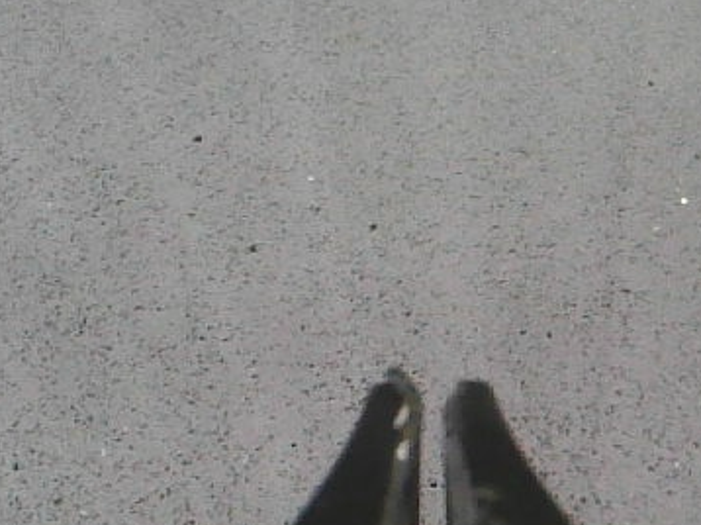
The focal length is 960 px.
Could you estimate how far point (502, 149) is from the camera? [cm]
49.8 cm

Could you estimate how far point (590, 518) is from the camera? [cm]
36.5 cm

Could you estimate how far point (59, 106) is from the camera? [cm]
56.5 cm

Could you estimate how far point (623, 426) is from the camera? [cm]
38.7 cm

Could you estimate how far point (136, 422) is from the camera? [cm]
42.0 cm

Could you estimate how far point (580, 490) is from the camera? [cm]
37.2 cm

Quick one: depth of point (635, 81)? [cm]
51.8 cm

